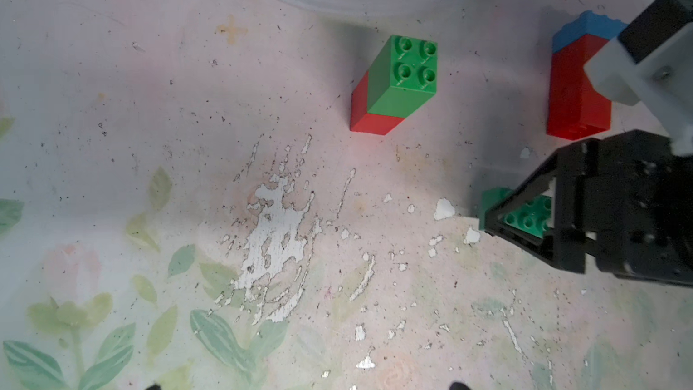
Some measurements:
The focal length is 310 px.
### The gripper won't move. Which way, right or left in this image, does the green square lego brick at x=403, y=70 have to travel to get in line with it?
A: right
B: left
B: left

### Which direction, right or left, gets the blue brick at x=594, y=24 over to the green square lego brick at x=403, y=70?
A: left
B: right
A: left

